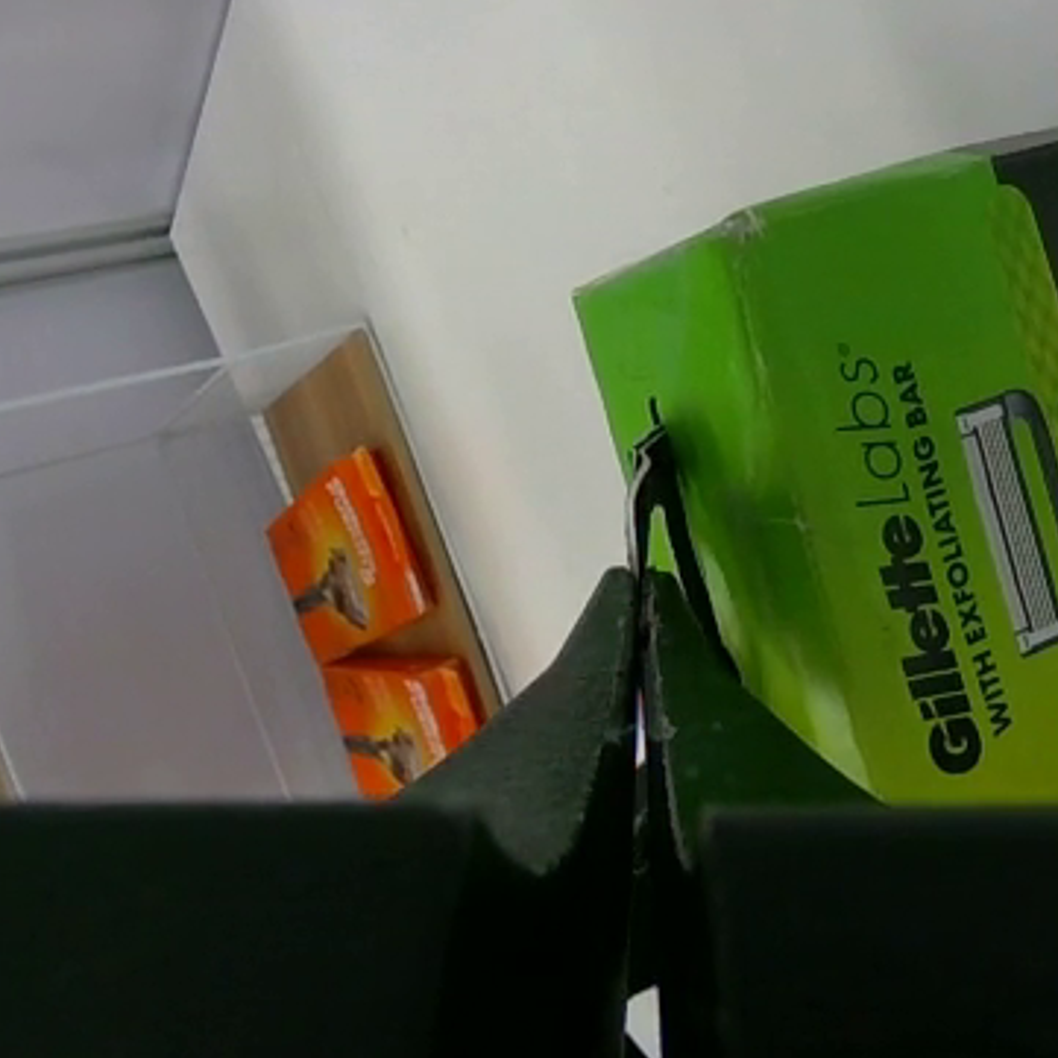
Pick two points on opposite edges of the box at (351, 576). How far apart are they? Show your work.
Actual span ≈ 9.9 cm
Opposite edges: (316, 482), (375, 639)
Apparent span = √((375 - 316)² + (639 - 482)²) = 168 px
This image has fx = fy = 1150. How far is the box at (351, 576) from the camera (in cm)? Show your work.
Distance = focal length · actual span / apparent span = 1150 · 9.9 / 168 = 67.8 cm
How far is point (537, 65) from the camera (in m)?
0.464
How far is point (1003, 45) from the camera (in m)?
0.304
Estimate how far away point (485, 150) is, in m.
0.512
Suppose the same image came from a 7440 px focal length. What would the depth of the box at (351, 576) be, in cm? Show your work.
Distance = focal length · actual span / apparent span = 7440 · 9.9 / 168 = 438.4 cm
